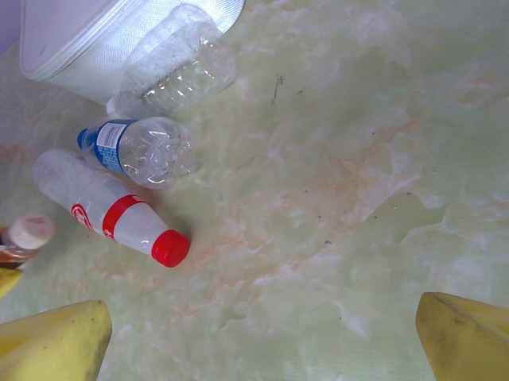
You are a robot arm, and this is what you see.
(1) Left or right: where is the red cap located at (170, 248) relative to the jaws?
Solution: My answer: left.
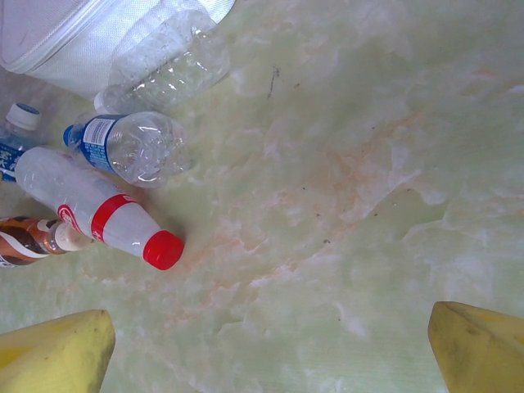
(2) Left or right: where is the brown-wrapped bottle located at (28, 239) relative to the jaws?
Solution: My answer: left.
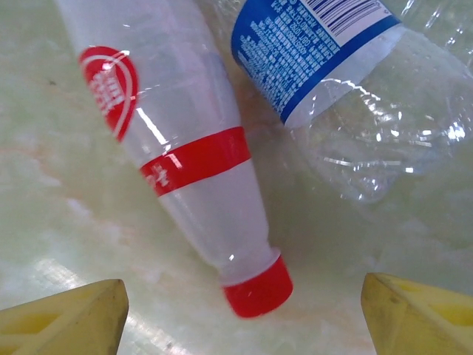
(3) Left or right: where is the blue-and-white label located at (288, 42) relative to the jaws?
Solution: My answer: right.
